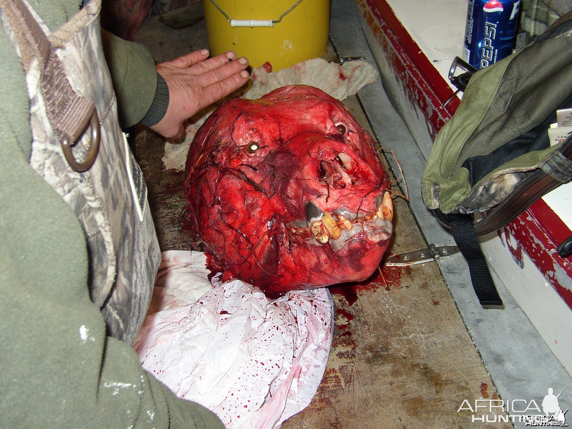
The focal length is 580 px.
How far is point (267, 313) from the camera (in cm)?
93.8
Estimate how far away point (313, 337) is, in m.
0.948
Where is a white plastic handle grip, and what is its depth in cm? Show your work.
Pixel: (251, 23)
Edges: (230, 23), (273, 23)
Span in the image = 273 - 230 = 43 px
Real span ≈ 9.3 cm
Distance = focal length * real span / span in the image = 580 * 9.3 / 43 = 125.4 cm
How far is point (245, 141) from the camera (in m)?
0.925
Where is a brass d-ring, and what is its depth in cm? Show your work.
Pixel: (91, 147)
Edges: (72, 168), (98, 116)
Span in the image = sqrt((98 - 72)^2 + (168 - 116)^2) = 58 px
Real span ≈ 5.7 cm
Distance = focal length * real span / span in the image = 580 * 5.7 / 58 = 57.0 cm
